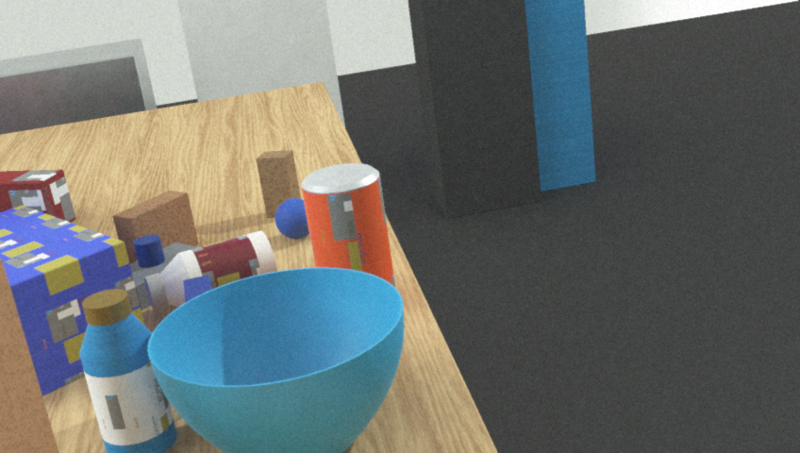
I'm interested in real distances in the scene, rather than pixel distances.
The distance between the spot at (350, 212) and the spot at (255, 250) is 133 mm.
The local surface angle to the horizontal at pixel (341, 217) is 90°.
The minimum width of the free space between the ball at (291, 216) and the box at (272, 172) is 44 mm.
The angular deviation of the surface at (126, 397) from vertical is 0°.
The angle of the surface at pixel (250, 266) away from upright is 18°.
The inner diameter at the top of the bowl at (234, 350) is 166 mm.
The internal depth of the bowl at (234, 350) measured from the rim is 86 mm.
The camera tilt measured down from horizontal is 21°.
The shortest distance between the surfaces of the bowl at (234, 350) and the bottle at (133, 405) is 7 mm.
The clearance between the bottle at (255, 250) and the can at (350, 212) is 51 mm.
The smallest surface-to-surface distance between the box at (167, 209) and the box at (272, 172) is 89 mm.
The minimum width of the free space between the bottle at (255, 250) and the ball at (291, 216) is 77 mm.
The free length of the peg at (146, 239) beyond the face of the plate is 24 mm.
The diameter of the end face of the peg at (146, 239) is 26 mm.
